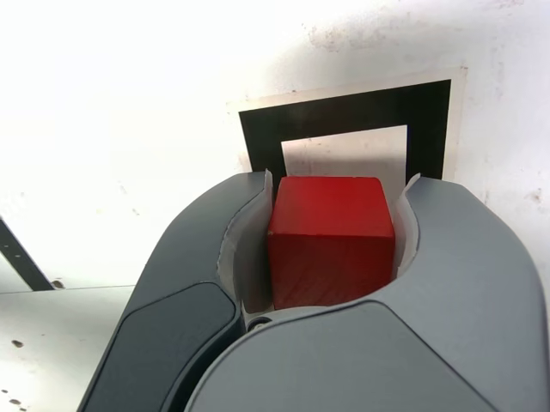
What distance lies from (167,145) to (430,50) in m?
0.13

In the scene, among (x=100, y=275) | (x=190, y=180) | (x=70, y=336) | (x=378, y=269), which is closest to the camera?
(x=378, y=269)

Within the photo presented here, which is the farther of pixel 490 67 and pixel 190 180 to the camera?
pixel 190 180

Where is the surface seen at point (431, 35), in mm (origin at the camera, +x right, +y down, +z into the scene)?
(67, -72, 139)

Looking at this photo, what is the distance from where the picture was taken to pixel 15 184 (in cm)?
20.0

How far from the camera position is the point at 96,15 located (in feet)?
0.48

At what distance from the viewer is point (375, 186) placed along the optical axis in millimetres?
129

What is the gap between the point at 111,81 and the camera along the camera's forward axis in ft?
0.53

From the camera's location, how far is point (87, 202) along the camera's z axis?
7.97 inches

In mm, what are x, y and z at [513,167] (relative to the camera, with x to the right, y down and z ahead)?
(121, -19, 166)

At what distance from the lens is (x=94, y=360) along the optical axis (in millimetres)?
298

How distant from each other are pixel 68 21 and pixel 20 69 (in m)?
0.04

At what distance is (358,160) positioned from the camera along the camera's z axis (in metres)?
0.17

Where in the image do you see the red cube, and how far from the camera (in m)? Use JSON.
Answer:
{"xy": [333, 239], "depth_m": 0.108}

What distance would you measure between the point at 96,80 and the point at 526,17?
0.19 metres

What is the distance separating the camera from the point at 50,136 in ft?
0.59

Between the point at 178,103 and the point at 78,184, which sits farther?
the point at 78,184

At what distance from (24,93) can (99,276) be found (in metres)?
0.13
